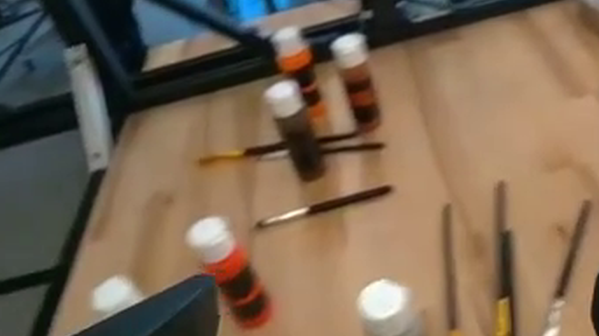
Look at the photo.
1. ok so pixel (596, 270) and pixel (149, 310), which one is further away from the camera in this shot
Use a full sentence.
Of pixel (596, 270) and pixel (149, 310), the one with the larger depth is pixel (596, 270).
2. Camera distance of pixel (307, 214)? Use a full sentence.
Along the camera's viewing axis, pixel (307, 214) is 533 mm out.
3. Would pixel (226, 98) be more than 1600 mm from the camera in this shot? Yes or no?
No
